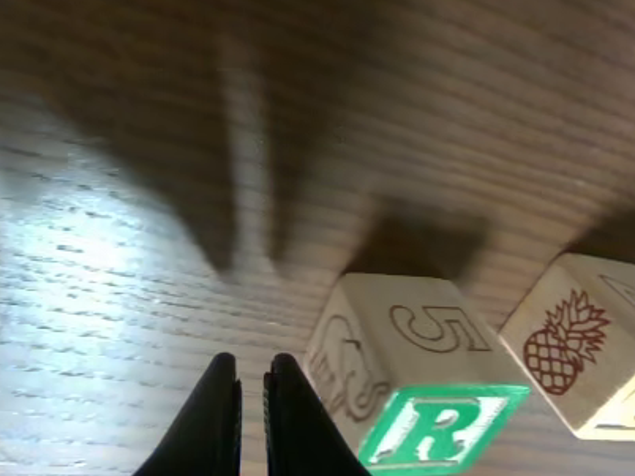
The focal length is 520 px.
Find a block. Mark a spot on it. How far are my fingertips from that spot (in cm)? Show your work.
Where the fingertips would meet: at (243, 384), depth ≈ 9.5 cm
Block: at (414, 374), depth ≈ 9.2 cm
Ahead = object depth - fingertip depth = 9.2 - 9.5 = -0.3 cm
Right of the fingertips ≈ 3.1 cm
Down from the fingertips ≈ -0.3 cm
Total distance = √(ahead² + right² + down²) = √((-0.3)² + 3.1² + (-0.3)²) = 3.1 cm
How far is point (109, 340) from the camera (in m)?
0.111
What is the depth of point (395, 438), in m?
0.097
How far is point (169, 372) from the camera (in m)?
0.120
